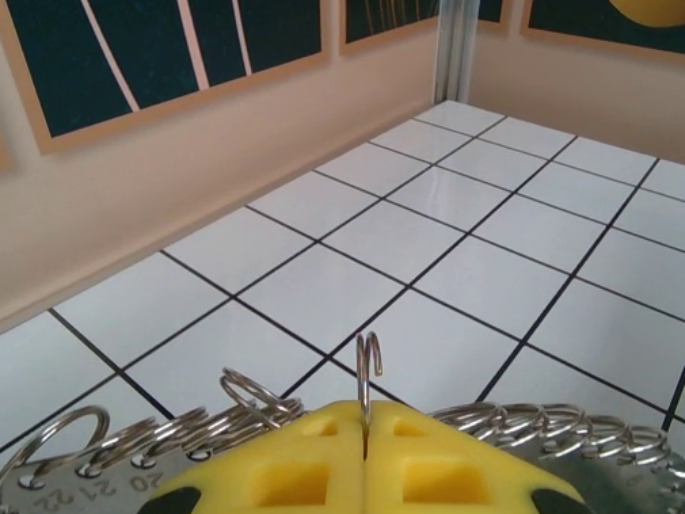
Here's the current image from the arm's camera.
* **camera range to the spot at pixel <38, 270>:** 442 millimeters.
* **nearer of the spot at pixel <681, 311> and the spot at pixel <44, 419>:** The spot at pixel <44, 419>.
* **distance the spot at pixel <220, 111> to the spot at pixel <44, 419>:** 311 millimeters.
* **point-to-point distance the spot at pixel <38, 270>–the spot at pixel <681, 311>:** 516 millimeters.
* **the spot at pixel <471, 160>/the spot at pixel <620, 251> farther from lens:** The spot at pixel <471, 160>.
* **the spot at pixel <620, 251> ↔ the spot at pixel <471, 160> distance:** 209 millimeters.
